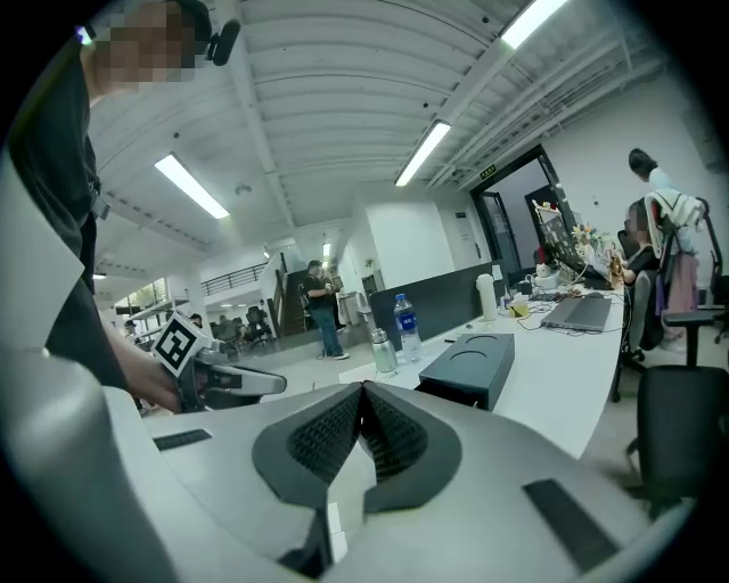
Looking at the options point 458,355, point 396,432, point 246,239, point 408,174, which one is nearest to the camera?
point 396,432

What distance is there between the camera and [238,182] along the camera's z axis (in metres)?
1.742

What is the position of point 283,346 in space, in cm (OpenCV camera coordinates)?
(-173.8, 107.9, 336.9)

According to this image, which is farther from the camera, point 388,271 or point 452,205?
point 452,205

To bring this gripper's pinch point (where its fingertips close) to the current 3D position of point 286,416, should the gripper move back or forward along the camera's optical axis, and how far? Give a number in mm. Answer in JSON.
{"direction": "back", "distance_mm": 44}

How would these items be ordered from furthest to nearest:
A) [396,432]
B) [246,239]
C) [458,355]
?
[246,239] > [458,355] > [396,432]

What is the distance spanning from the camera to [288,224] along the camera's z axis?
323.1 centimetres

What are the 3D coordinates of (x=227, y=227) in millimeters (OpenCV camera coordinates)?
(-2615, -1307, 2621)

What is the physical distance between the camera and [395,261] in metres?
2.721

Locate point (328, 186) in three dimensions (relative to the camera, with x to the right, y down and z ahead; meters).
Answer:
(-0.609, -1.834, 2.554)

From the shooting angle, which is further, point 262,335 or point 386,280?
point 262,335

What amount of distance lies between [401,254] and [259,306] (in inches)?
119.98

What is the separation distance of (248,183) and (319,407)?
112.93 inches

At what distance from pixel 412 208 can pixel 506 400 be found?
3204 millimetres

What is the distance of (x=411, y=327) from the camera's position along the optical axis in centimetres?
52.3

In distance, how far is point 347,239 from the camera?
149.13 inches

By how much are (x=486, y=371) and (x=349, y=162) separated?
273.3 centimetres

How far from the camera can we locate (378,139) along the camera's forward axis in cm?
179.1

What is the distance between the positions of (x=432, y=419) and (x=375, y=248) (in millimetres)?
2749

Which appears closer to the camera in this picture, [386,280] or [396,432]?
[396,432]

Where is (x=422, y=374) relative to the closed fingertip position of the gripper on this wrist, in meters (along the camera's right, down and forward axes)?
(0.128, 0.114, 0.233)

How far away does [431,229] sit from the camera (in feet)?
9.585

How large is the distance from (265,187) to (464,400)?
9.879ft

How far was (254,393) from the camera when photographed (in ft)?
0.566

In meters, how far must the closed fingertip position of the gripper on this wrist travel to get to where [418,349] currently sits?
0.475

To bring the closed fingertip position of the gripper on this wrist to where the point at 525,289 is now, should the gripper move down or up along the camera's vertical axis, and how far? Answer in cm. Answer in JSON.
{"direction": "up", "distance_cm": 8.8}

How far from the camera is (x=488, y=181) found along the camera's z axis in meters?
2.836
